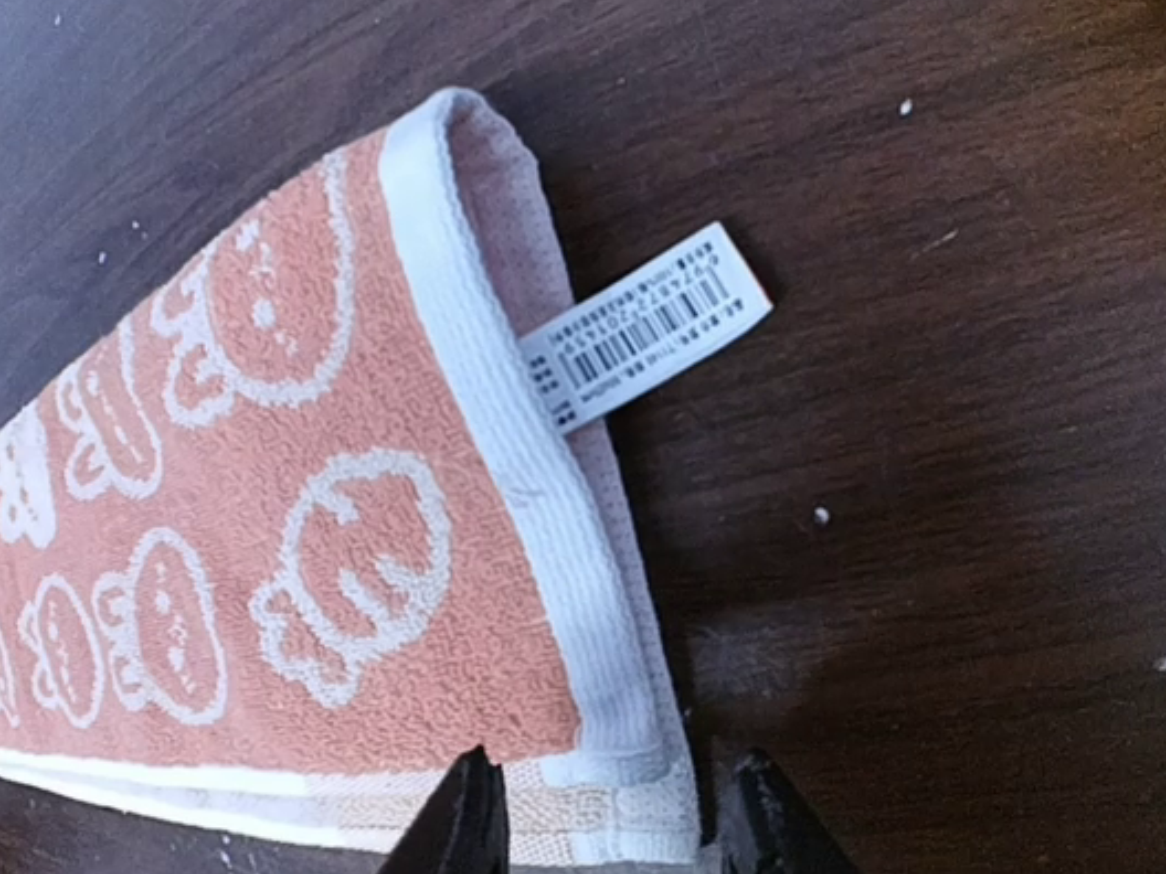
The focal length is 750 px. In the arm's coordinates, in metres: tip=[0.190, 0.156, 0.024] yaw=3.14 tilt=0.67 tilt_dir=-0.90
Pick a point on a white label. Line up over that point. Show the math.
White label: at (694, 299)
Spot straight below the gripper: (640, 761)
Error right in the image ≈ 0.008 m
Error up in the image ≈ 0.068 m
Image right, in the arm's axes = (cos(yaw), sin(yaw)) = (cos(3.14), sin(3.14)) = (-1.000, 0.002)
Image up, in the arm's axes = (-sin(yaw), cos(yaw)) = (-0.002, -1.000)
Move = error right * image right + error up * image up = 0.008 * (-1.000, 0.002) + 0.068 * (-0.002, -1.000) = (-0.008, -0.068) m
Target = tip + move = (0.190, 0.156) + (-0.008, -0.068) = (0.182, 0.088) m
Distance to move = sqrt((-0.008)^2 + (-0.068)^2) = 0.068 m
Lined up before moving (within 0.02 m)? 0.068 >= 0.02, so no
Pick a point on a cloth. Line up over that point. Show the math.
Cloth: at (288, 555)
Spot straight below the gripper: (640, 761)
Error right in the image ≈ -0.069 m
Error up in the image ≈ 0.027 m
Image right, in the arm's axes = (cos(yaw), sin(yaw)) = (cos(3.14), sin(3.14)) = (-1.000, 0.002)
Image up, in the arm's axes = (-sin(yaw), cos(yaw)) = (-0.002, -1.000)
Move = error right * image right + error up * image up = -0.069 * (-1.000, 0.002) + 0.027 * (-0.002, -1.000) = (0.069, -0.027) m
Target = tip + move = (0.190, 0.156) + (0.069, -0.027) = (0.259, 0.129) m
Distance to move = sqrt(0.069^2 + (-0.027)^2) = 0.074 m
Lined up before moving (within 0.02 m)? 0.074 >= 0.02, so no
